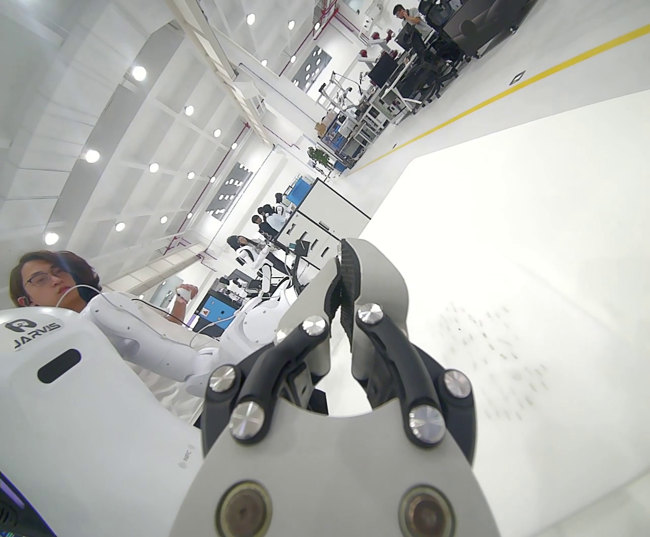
pixel <104, 174> or pixel <169, 495> farther away: pixel <104, 174>
pixel <191, 75> or pixel <455, 140> farther away: pixel <191, 75>
pixel <482, 252> or pixel <329, 218> farther away: pixel <329, 218>
distance pixel <169, 495> to pixel <104, 174>: 4.38 meters
pixel <96, 63> depth: 2.21 meters
dist pixel <482, 252> to pixel <96, 63>: 3.79 meters
